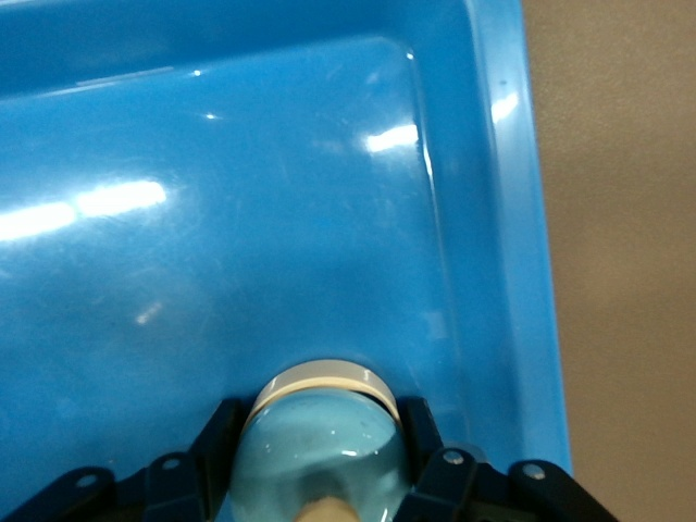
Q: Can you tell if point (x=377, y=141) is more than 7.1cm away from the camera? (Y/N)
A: Y
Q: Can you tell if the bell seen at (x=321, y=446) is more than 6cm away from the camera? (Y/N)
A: Y
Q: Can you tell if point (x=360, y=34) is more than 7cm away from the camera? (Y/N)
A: Y
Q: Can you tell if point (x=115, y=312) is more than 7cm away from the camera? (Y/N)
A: Y
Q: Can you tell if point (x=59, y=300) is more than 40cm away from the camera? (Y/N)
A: N
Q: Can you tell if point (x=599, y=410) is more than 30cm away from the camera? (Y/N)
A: N
